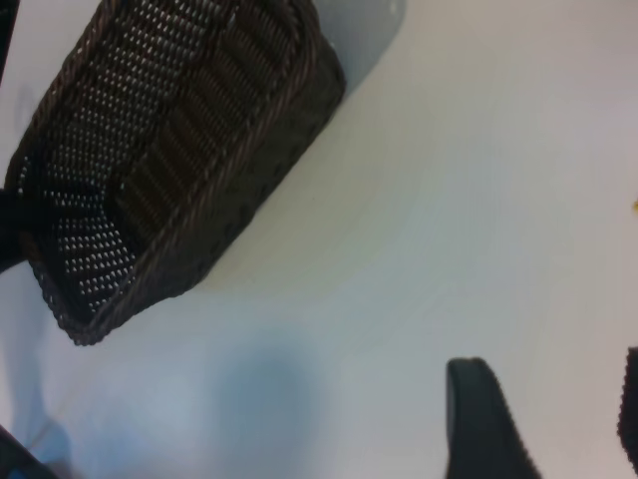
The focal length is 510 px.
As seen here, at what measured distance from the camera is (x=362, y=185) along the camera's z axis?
38.5 centimetres

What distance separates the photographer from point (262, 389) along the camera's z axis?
0.40 meters

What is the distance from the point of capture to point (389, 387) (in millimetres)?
345

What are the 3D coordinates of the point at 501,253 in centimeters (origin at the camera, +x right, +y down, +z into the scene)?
(11.2, 1.6, 32.1)

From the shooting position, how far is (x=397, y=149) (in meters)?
0.38

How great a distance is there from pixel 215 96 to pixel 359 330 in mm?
240

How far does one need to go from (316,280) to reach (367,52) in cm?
18.3

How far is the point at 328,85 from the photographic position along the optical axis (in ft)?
1.19

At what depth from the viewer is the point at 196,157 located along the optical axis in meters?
0.45

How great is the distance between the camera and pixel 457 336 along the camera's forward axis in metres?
0.33

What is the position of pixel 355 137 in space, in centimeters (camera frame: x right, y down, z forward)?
(2.6, -7.1, 39.7)

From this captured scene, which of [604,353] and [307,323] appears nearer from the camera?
[604,353]

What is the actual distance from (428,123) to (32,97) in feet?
1.67

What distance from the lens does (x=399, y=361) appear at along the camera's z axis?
0.34 meters

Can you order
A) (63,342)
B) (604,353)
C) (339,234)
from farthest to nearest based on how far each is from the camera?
(63,342) > (339,234) > (604,353)

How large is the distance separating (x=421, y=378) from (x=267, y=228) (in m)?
0.17

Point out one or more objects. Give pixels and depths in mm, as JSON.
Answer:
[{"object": "basket", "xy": [170, 161], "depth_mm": 470}]

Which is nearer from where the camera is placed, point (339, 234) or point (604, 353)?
point (604, 353)
